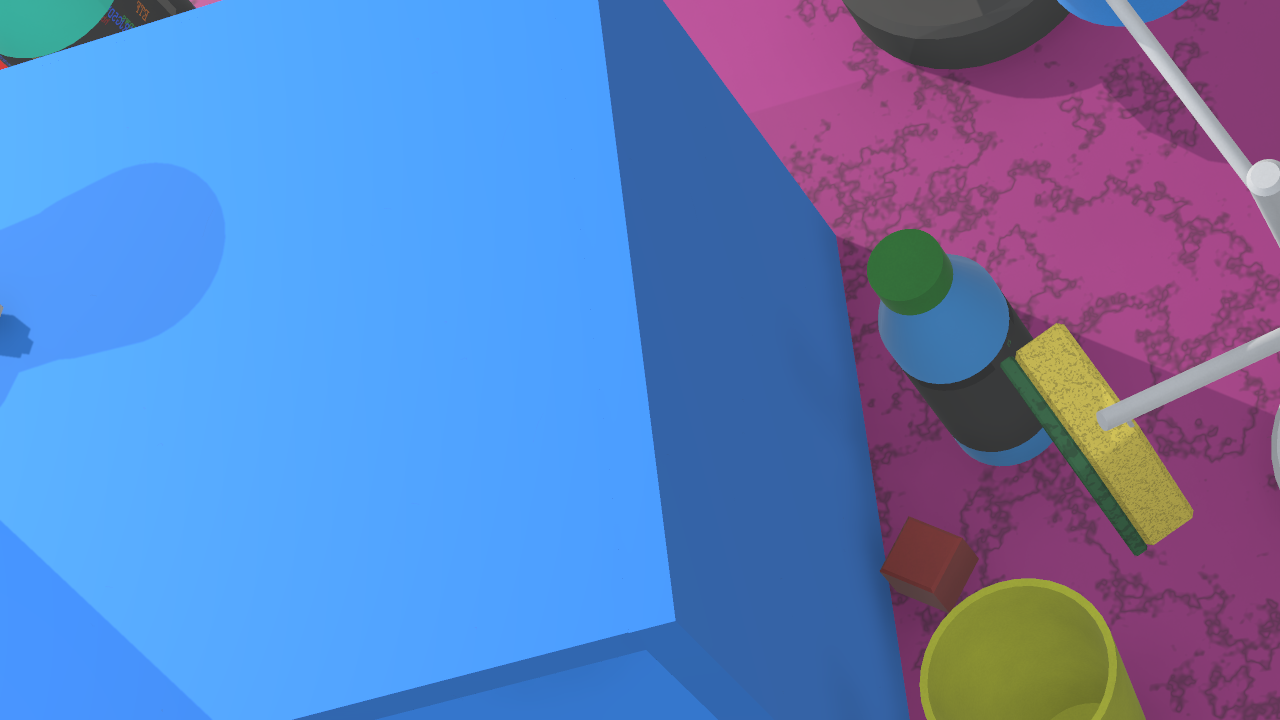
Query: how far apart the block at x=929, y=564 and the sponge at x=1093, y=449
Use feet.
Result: 0.5 feet.
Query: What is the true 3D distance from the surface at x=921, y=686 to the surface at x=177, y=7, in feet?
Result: 1.6 feet.
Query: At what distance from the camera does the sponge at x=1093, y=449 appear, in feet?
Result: 4.8 feet.
